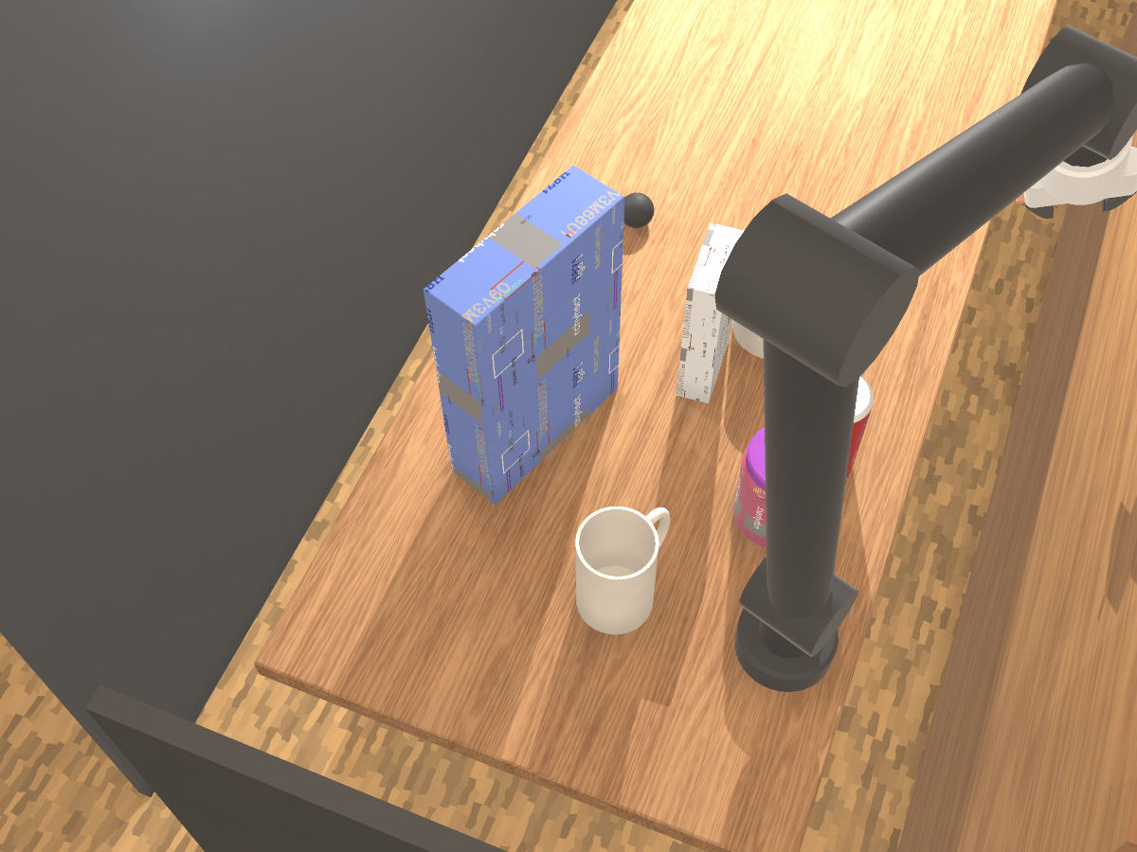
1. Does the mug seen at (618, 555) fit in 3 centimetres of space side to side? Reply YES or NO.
NO
